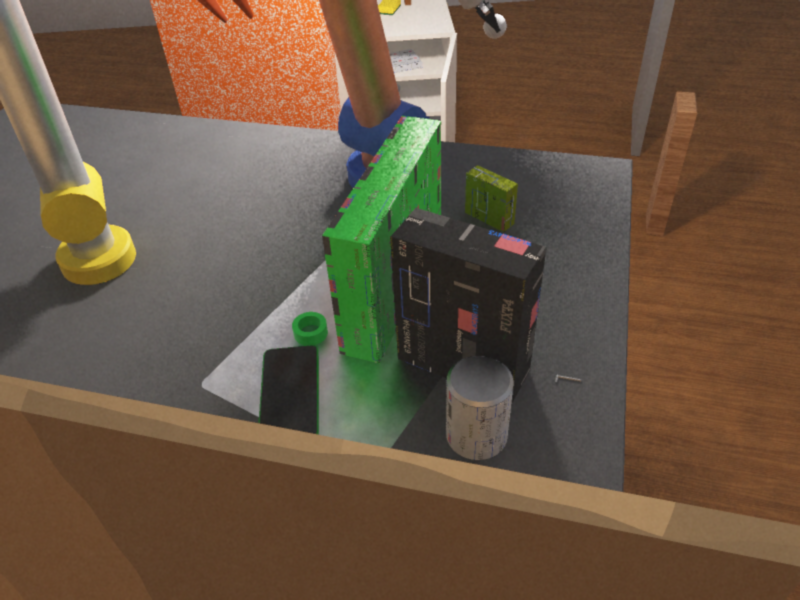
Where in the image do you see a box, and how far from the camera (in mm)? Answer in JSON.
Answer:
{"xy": [490, 198], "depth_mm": 1123}

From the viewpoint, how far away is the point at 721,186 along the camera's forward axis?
277.9cm

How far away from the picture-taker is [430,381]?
3.048 ft

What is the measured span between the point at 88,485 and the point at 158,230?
0.823 metres

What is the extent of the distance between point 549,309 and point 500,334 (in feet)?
0.715

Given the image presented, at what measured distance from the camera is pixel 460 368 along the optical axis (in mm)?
800

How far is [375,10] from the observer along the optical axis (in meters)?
1.008

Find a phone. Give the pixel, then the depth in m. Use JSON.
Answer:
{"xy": [290, 388], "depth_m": 0.919}

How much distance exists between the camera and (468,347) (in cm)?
86.7

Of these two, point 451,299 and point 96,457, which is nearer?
point 96,457

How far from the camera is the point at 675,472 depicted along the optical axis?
6.154 ft

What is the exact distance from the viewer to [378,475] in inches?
13.51

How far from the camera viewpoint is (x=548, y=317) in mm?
1004

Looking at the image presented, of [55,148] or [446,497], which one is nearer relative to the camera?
[446,497]

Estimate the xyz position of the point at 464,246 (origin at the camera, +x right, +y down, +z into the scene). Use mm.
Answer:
(72, -60, 792)

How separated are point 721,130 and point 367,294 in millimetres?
2727

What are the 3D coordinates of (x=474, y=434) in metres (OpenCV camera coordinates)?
(0.084, 0.152, 0.800)

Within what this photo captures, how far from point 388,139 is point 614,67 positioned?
293.1 centimetres

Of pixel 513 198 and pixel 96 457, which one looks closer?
pixel 96 457
